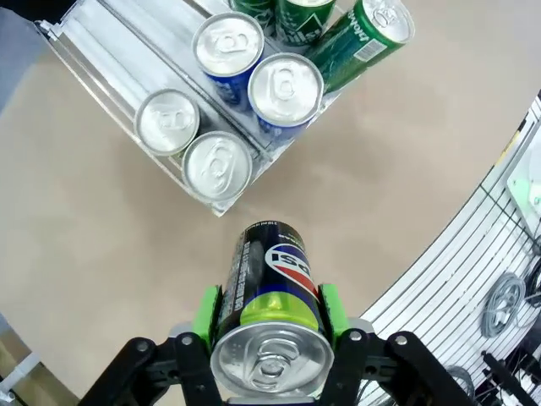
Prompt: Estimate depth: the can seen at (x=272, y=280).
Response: 127 millimeters

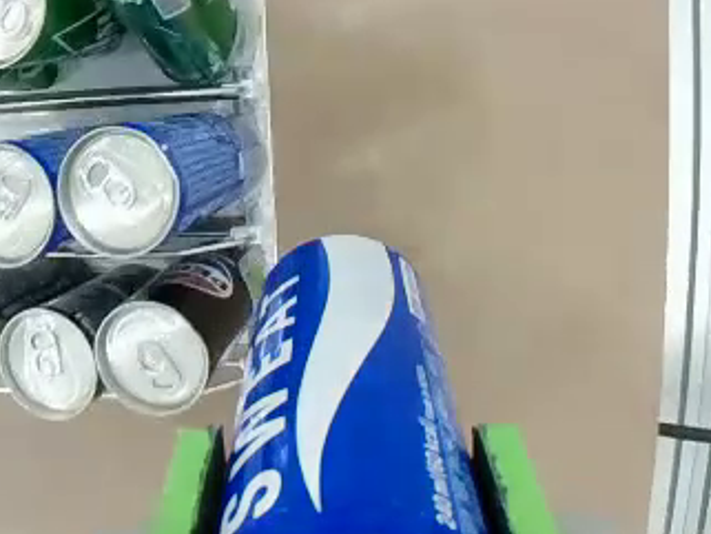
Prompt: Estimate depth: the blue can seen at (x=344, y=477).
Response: 120 millimeters

